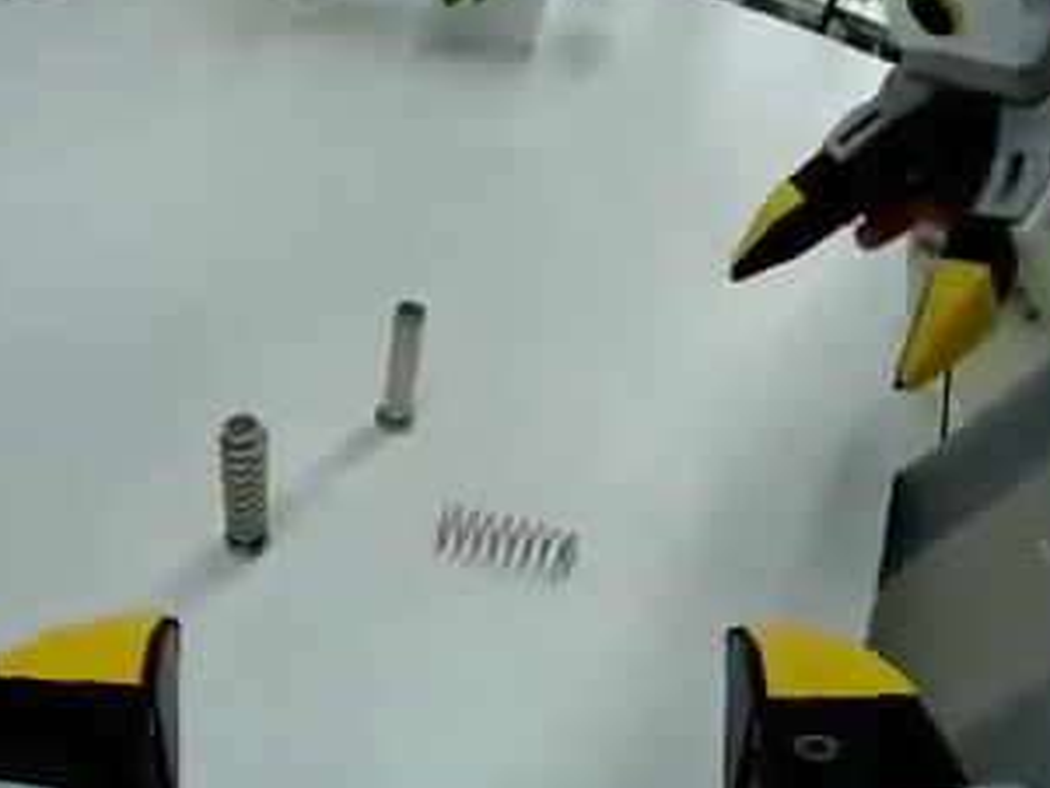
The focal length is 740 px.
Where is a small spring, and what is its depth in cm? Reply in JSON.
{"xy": [474, 537], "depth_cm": 26.4}
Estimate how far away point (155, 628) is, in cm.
9.0
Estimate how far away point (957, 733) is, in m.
0.20
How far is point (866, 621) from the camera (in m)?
0.25
